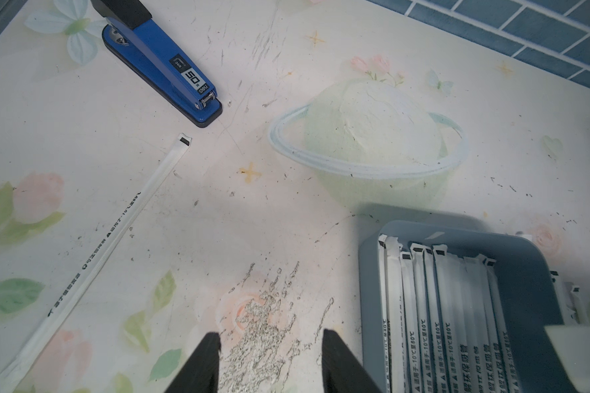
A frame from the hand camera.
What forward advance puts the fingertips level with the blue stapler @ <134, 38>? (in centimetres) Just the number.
19.5

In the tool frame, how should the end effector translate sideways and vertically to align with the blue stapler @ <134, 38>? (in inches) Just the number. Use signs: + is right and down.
(-5.0, -5.0)

